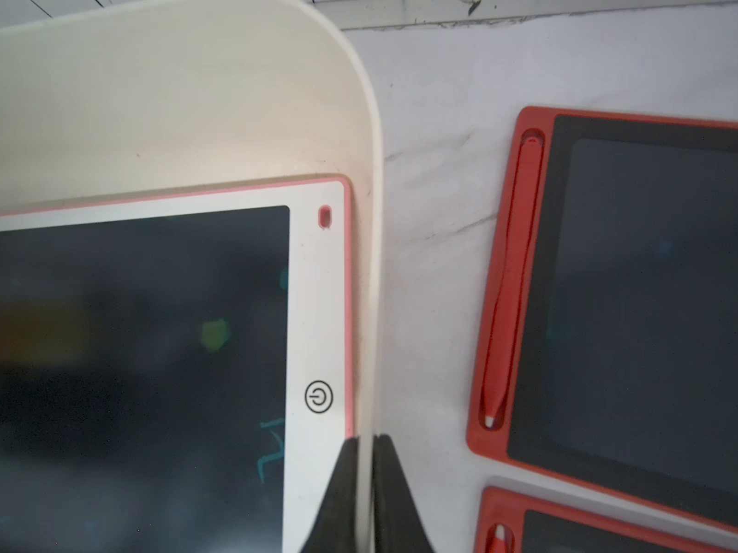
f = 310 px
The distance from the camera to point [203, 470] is 5.4 inches.
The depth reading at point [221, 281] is 5.7 inches.
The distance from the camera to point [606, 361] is 4.8 inches.
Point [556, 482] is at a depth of 4.8 inches.
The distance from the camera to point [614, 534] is 4.5 inches.
